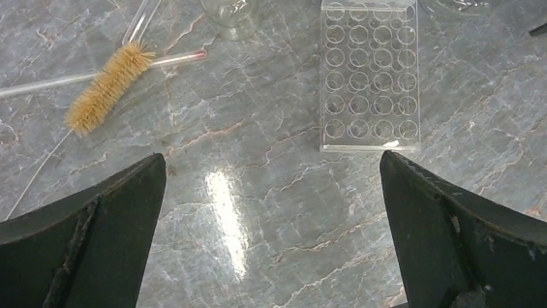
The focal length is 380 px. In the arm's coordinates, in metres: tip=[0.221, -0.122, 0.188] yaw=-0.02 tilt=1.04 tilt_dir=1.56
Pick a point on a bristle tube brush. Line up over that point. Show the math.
Bristle tube brush: at (108, 87)
Spot straight below the gripper: (277, 170)
Offset right in the picture ≈ -0.139 m
Offset up in the picture ≈ 0.067 m
Picture right, in the arm's axes = (cos(yaw), sin(yaw)) = (cos(-0.02), sin(-0.02)) = (1.000, -0.020)
Picture up, in the arm's axes = (-sin(yaw), cos(yaw)) = (0.020, 1.000)
Move = offset right × picture right + offset up × picture up = -0.139 × (1.000, -0.020) + 0.067 × (0.020, 1.000) = (-0.138, 0.070) m
Target = tip + move = (0.221, -0.122) + (-0.138, 0.070) = (0.083, -0.052) m
Distance to move = √((-0.138)² + 0.070²) = 0.155 m
Lined up to begin with (within 0.02 m)? 0.155 ≥ 0.02, so no
